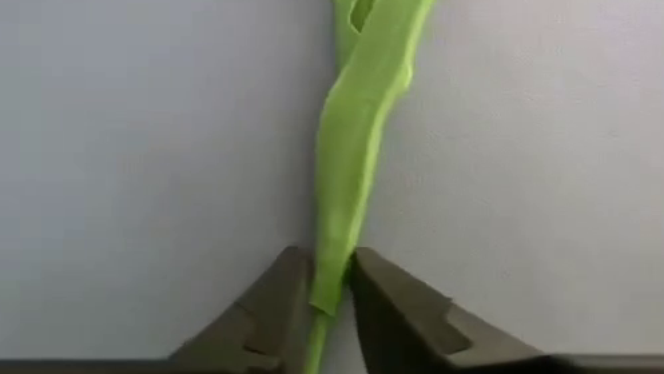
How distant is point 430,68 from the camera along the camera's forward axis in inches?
4.76

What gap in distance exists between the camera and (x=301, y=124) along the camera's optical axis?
0.115 m

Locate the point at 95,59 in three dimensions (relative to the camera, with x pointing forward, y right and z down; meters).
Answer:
(0.113, -0.064, -0.035)

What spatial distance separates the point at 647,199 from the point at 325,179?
3.39 inches

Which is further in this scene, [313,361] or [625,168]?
[625,168]

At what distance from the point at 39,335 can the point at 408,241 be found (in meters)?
0.095

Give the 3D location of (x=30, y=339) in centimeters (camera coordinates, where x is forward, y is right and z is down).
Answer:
(9.9, -7.4, 3.8)

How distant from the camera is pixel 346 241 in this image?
0.327 ft

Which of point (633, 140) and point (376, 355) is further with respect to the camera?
point (633, 140)

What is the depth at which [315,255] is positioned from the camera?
101 mm

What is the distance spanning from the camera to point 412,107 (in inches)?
4.66

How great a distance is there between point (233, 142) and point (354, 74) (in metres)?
0.036

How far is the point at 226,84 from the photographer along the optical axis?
11.5cm

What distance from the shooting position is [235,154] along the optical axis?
11.2 centimetres

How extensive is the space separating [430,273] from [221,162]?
6.1 cm

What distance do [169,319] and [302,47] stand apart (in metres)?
0.079

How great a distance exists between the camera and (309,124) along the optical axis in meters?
0.115

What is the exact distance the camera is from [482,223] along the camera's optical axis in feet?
0.376

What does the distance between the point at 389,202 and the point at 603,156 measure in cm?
5.9

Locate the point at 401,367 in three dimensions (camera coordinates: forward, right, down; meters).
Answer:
(0.075, 0.012, 0.031)
